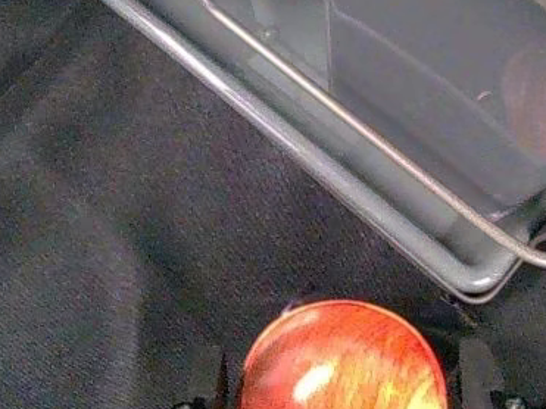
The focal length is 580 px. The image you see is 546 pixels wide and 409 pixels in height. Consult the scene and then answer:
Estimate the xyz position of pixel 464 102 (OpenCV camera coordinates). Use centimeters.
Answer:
(3.5, -1.9, 10.3)

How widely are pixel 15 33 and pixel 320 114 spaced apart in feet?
0.432

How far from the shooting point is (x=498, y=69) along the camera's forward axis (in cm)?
8.6

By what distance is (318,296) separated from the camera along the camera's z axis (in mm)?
200

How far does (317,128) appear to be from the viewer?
198 millimetres

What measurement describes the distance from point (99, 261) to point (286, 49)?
0.331ft

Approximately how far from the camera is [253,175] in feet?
0.689

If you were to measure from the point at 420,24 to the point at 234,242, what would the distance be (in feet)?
0.415

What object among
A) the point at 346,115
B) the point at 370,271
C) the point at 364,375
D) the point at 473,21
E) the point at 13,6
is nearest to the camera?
the point at 473,21

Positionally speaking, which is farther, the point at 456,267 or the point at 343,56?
the point at 456,267

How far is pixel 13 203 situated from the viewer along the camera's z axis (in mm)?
217

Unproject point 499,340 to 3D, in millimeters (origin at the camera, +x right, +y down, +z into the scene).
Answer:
(74, 44, 189)

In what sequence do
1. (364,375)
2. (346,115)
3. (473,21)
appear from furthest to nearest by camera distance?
(364,375), (346,115), (473,21)

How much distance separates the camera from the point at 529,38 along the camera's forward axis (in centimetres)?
7.4

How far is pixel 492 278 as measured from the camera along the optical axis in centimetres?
17.6

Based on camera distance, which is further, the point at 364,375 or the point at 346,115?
the point at 364,375

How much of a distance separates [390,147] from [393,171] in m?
0.068

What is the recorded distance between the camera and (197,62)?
7.91 inches

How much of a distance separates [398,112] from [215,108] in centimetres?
10.0

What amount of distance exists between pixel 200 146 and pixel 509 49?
0.148 m

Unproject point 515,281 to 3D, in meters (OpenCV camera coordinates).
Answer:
(0.081, 0.026, 0.193)

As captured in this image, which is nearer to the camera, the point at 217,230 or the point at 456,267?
the point at 456,267

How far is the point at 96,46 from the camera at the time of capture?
0.753ft
